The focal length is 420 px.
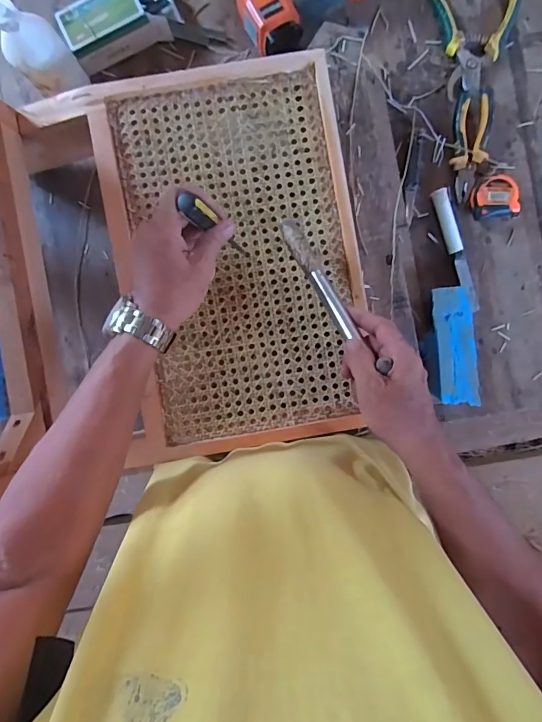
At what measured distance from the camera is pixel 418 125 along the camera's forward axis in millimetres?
629

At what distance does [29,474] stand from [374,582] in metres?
0.271

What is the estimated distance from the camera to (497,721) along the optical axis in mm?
197

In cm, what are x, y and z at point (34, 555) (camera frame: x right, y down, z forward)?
(-17.5, 14.4, 31.2)

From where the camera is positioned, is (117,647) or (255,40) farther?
(255,40)

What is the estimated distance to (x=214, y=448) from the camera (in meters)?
0.543

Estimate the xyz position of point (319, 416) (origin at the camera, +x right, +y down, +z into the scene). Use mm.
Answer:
(64, 73, 555)

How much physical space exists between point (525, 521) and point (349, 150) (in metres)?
1.376

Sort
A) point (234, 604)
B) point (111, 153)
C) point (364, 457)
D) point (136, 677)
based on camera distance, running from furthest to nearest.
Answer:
point (111, 153) > point (364, 457) > point (234, 604) > point (136, 677)

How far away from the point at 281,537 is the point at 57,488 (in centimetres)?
18.0

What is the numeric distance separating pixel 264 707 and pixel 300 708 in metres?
0.016

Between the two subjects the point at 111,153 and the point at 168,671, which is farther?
the point at 111,153

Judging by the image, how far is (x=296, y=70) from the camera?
544 mm

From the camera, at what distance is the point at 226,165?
21.50 inches

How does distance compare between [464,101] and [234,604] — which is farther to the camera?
[464,101]

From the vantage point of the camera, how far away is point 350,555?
0.911 ft

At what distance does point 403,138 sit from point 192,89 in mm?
317

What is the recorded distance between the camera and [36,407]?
1.689 feet

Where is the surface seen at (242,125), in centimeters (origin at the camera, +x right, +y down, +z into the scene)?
(-3.6, -30.3, 54.5)

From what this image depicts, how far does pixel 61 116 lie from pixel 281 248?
1.080 feet

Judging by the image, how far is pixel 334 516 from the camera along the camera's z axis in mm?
313

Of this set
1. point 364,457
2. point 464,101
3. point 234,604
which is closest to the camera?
point 234,604

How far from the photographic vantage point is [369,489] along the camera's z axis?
0.376 meters
